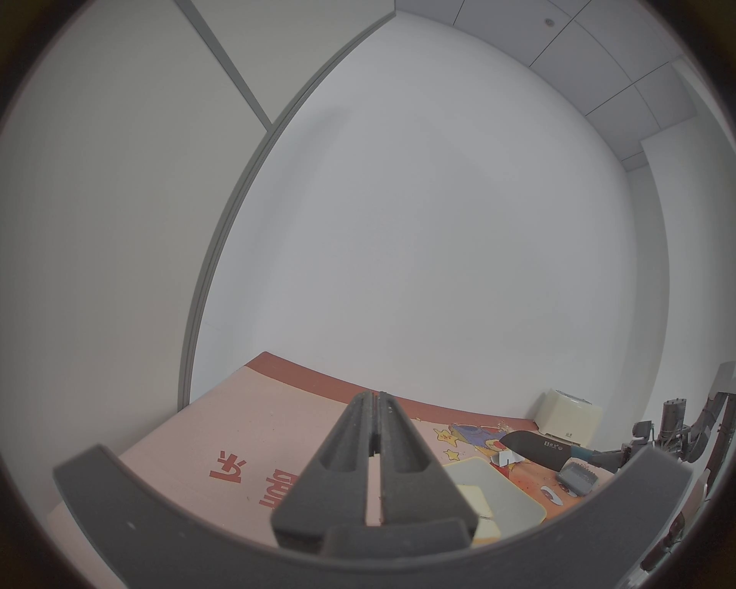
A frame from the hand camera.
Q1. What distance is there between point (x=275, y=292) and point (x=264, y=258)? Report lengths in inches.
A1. Roughly 4.0 inches.

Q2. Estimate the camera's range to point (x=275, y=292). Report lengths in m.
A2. About 0.526 metres from the camera.

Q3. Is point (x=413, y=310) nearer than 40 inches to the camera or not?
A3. yes

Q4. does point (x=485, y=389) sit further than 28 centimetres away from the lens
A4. yes

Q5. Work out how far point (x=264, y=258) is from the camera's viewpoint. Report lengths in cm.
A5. The depth is 52.3 centimetres.

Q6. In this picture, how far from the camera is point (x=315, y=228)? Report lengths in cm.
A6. 53.7 centimetres.

